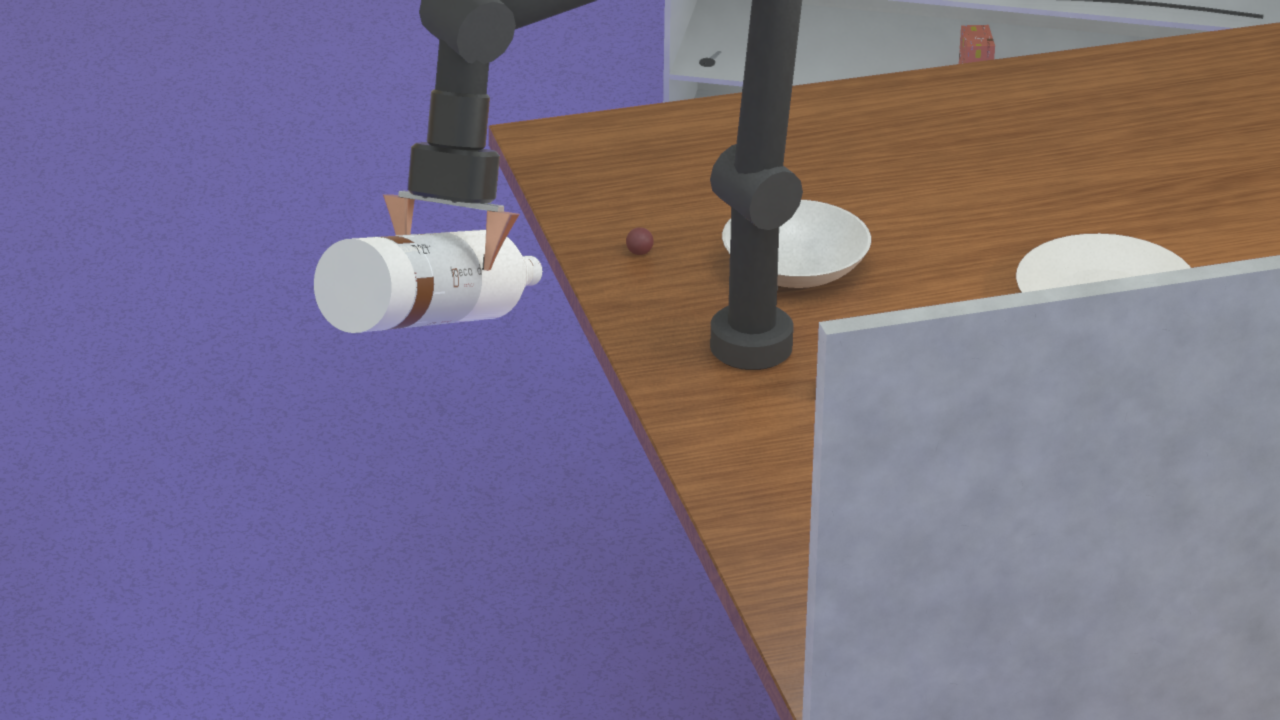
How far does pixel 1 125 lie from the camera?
5.738 meters

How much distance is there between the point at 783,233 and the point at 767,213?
0.307 m

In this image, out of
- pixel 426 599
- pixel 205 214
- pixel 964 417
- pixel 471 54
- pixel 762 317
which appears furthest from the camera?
pixel 205 214

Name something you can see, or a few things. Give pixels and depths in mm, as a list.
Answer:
- bottle (419, 281): 3676 mm

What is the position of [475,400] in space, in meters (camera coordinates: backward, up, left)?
(-5.138, -0.053, 0.216)

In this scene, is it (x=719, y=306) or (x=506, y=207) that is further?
(x=506, y=207)

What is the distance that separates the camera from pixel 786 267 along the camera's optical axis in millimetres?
4211

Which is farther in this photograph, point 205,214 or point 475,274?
point 205,214

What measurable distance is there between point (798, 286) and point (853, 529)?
0.817 metres

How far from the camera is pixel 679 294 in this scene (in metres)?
4.171

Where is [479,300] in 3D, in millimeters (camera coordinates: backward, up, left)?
(-3776, 57, 155)

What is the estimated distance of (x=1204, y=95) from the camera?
455.1 centimetres

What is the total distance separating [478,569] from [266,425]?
42.4cm

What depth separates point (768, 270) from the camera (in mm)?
4004

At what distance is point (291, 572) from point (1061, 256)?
3.695 feet

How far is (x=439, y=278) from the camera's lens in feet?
12.157

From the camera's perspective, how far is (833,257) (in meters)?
4.228

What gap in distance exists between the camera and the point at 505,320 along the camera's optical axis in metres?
5.304
